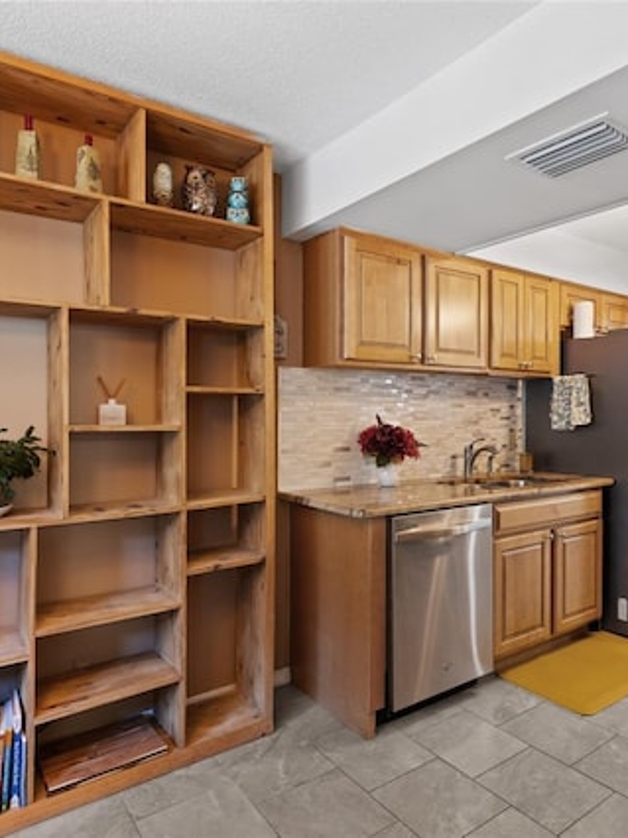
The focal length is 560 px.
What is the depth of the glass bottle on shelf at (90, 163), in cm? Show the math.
Endpoints: (88, 134), (88, 191)
Real size ≈ 21.8 cm
Size in pixels = 191 - 134 = 57 px
Distance = focal length * real size / size in pixels = 560 * 21.8 / 57 = 214.2 cm
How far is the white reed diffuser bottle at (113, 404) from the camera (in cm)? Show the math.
Endpoints: (101, 375), (103, 426)
Real size ≈ 20.1 cm
Size in pixels = sqrt((103 - 101)^2 + (426 - 375)^2) = 51 px
Distance = focal length * real size / size in pixels = 560 * 20.1 / 51 = 220.7 cm
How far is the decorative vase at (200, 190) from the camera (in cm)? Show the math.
Endpoints: (200, 166), (200, 215)
Real size ≈ 20.8 cm
Size in pixels = 215 - 166 = 49 px
Distance = focal length * real size / size in pixels = 560 * 20.8 / 49 = 237.7 cm
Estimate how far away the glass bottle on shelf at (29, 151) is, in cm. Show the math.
Endpoints: (27, 115), (27, 178)
Real size ≈ 22.1 cm
Size in pixels = 178 - 115 = 63 px
Distance = focal length * real size / size in pixels = 560 * 22.1 / 63 = 196.4 cm
